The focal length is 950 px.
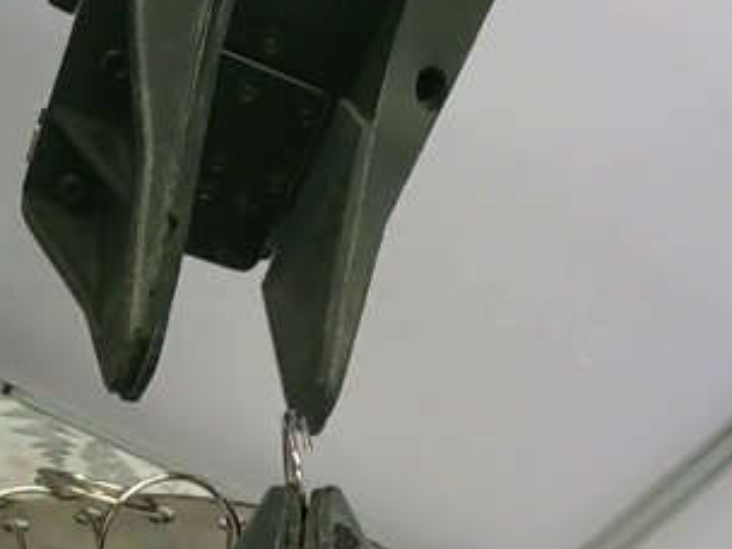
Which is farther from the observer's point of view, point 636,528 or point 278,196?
point 636,528

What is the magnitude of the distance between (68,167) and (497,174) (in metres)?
0.623

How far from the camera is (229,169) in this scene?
0.230 meters

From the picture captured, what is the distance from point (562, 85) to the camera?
30.72 inches

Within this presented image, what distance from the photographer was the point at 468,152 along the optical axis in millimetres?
800

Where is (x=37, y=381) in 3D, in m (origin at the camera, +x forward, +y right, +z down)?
(0.845, -0.302, 0.098)

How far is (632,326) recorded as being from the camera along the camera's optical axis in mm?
902

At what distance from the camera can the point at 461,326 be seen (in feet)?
2.881

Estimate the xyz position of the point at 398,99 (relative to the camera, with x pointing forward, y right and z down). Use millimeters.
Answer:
(205, 7, -36)

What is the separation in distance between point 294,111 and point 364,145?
35 millimetres

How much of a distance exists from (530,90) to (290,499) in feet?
2.244

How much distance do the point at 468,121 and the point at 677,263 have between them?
0.247 metres

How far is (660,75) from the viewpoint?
788 mm

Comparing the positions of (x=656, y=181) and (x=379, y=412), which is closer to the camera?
(x=656, y=181)

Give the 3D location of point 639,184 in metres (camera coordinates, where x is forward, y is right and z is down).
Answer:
(0.832, 0.232, -0.075)

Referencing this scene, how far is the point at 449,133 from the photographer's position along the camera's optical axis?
2.584ft

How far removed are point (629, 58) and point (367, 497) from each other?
486 mm

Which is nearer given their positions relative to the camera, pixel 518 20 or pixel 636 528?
pixel 518 20

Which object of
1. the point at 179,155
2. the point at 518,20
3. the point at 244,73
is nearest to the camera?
the point at 179,155

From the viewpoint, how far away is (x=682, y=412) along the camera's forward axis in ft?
3.157

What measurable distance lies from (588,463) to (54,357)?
1.799 feet

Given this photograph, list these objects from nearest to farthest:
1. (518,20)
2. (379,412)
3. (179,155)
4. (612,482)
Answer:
1. (179,155)
2. (518,20)
3. (379,412)
4. (612,482)

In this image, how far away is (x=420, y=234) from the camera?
2.718ft
